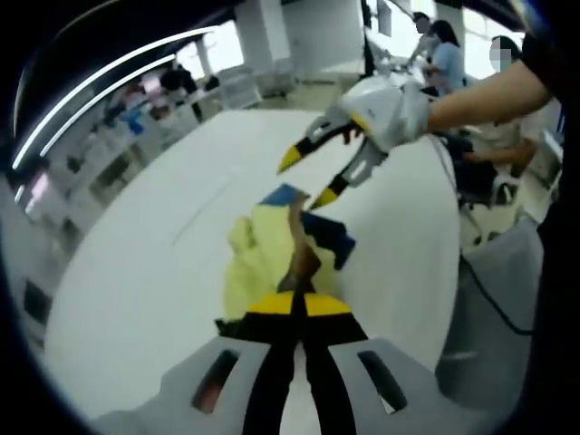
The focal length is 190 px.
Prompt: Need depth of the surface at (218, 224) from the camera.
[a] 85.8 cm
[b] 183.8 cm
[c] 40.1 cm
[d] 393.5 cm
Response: [c] 40.1 cm

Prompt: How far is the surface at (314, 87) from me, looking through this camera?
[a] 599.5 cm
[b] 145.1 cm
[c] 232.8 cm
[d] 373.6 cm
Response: [d] 373.6 cm

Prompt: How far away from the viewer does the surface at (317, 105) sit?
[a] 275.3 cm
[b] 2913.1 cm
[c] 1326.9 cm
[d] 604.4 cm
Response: [a] 275.3 cm

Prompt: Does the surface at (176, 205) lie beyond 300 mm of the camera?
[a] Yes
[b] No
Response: [a] Yes

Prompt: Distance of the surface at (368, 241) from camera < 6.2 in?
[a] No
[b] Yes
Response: [a] No

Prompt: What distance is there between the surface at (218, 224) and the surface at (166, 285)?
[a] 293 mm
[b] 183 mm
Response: [b] 183 mm

